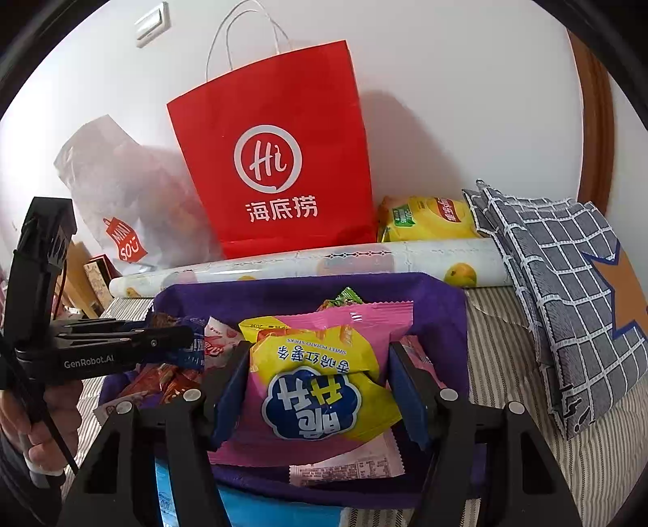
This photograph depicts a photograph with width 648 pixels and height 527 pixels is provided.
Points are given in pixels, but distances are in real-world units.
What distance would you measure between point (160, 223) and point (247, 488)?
0.35 meters

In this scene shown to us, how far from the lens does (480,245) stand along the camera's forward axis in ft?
0.80

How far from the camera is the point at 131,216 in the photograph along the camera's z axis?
0.28 m

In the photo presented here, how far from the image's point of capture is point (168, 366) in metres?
0.21

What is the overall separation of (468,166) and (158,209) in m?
0.49

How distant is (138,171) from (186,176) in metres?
0.10

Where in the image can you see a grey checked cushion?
[567, 283]

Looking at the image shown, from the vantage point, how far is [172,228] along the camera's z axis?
0.33 meters

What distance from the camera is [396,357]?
3.89 inches

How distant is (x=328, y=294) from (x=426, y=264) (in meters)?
0.11

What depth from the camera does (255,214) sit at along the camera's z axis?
308 mm

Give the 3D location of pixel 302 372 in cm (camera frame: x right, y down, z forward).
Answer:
(-0.7, 3.5, 9.1)

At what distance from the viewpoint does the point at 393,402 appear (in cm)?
9.8

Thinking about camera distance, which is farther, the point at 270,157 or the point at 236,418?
the point at 270,157

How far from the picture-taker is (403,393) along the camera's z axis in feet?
0.28

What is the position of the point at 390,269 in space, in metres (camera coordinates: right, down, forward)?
(0.074, -0.013, 0.254)

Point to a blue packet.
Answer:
(259, 510)

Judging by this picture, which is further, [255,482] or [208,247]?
[208,247]

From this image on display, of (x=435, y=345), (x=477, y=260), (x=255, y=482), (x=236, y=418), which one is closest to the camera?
(x=236, y=418)
